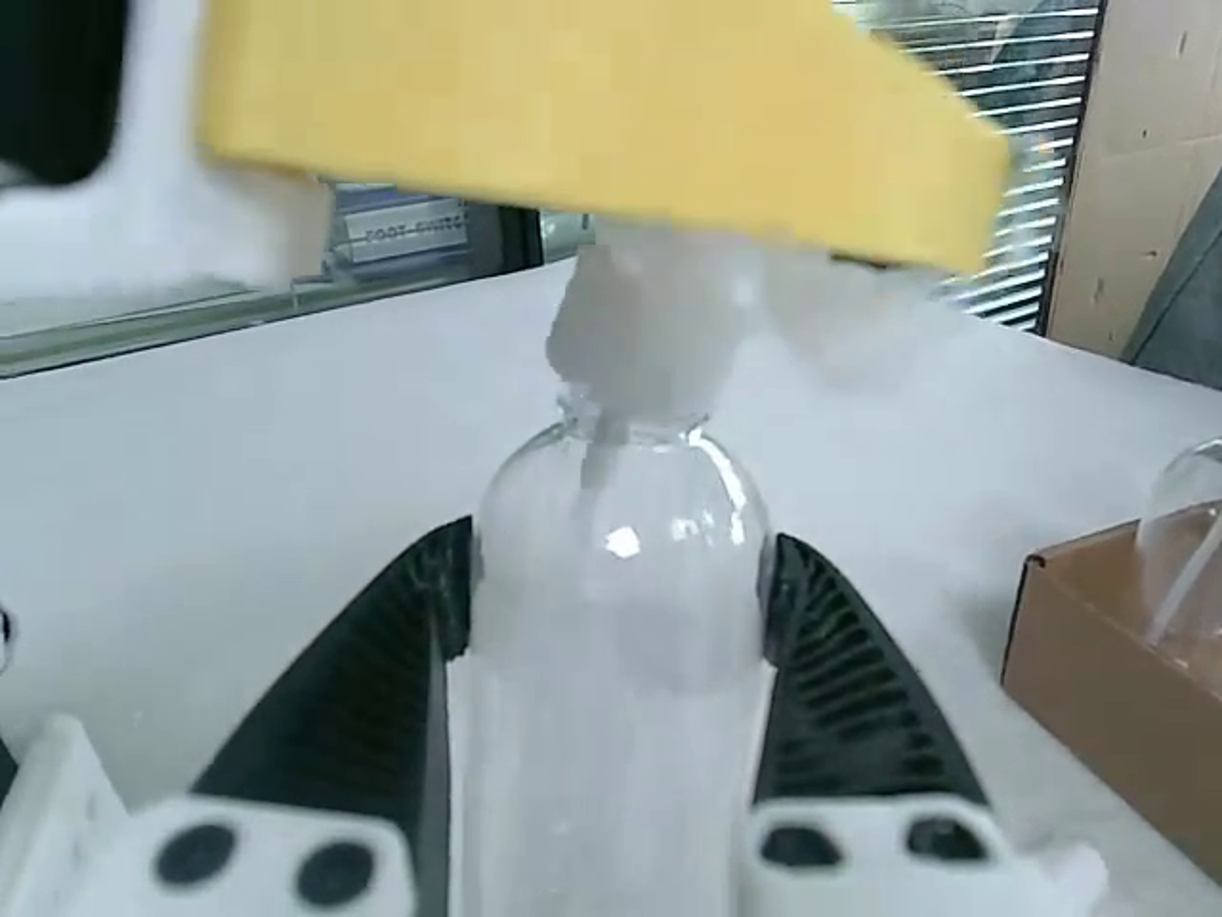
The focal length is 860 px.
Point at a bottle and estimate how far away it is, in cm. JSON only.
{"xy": [621, 568], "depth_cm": 11.2}
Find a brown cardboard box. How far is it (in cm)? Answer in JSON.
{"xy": [1127, 707], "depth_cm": 23.8}
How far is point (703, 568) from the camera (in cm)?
11.5
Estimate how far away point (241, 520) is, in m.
0.390
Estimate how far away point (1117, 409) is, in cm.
47.6
